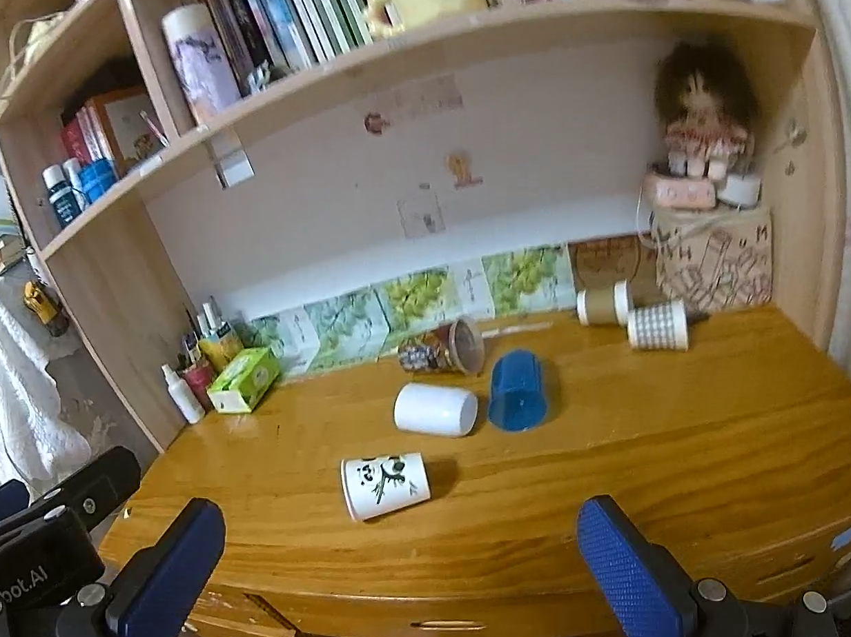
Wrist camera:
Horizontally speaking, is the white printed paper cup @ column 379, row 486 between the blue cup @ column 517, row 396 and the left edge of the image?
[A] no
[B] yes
[B] yes
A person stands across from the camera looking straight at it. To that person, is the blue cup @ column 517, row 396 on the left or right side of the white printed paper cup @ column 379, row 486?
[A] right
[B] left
[B] left
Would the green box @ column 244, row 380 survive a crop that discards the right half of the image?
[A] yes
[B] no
[A] yes
